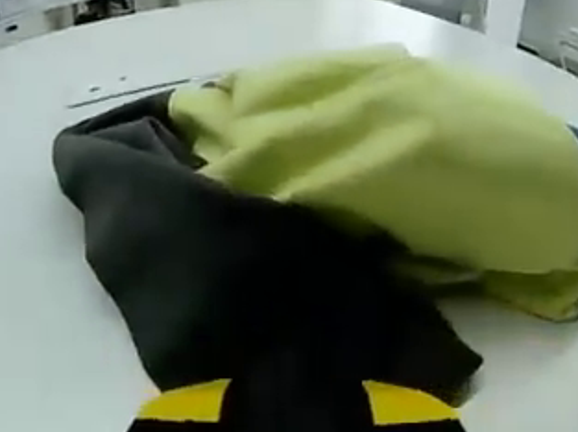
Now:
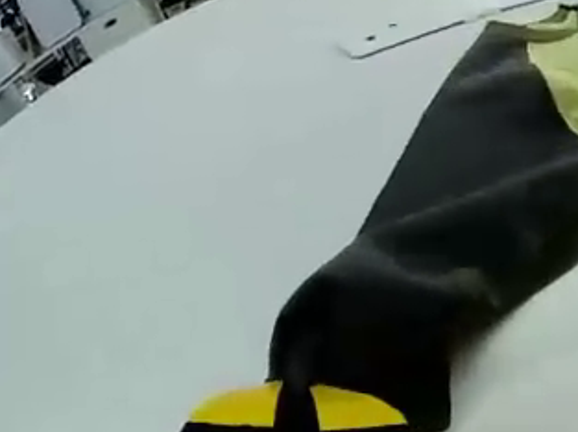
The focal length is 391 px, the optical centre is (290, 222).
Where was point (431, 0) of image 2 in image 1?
[188, 58]
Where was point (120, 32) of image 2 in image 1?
[17, 37]
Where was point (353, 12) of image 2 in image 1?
[118, 63]
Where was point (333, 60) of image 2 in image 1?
[54, 106]
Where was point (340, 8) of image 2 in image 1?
[115, 58]
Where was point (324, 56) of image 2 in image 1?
[52, 102]
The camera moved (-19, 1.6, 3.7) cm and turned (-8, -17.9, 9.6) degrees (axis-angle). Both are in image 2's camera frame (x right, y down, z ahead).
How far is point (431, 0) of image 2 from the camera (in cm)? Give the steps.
Same point in image 1: (188, 58)
Lens distortion: too large to triangulate
Depth by eye ≈ 38.4 cm
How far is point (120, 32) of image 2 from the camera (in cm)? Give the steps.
Same point in image 1: (17, 37)
Lens distortion: too large to triangulate
Depth by eye ≈ 175.2 cm
